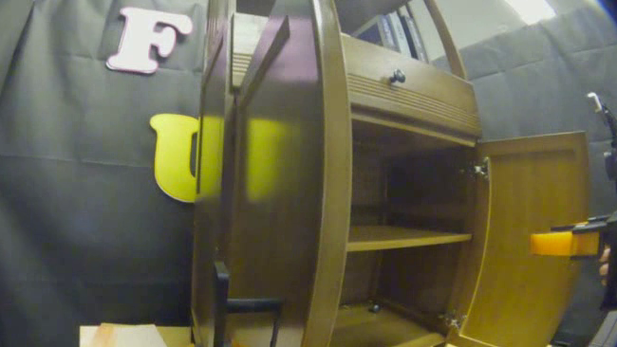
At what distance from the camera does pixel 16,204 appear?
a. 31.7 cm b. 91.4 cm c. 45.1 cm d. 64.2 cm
a
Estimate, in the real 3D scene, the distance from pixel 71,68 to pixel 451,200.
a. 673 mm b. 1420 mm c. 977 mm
a
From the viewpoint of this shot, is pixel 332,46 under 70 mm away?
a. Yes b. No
b
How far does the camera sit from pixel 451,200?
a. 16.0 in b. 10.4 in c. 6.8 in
a
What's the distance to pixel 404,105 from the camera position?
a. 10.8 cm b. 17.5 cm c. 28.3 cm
c
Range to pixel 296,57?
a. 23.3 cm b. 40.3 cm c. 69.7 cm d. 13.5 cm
d
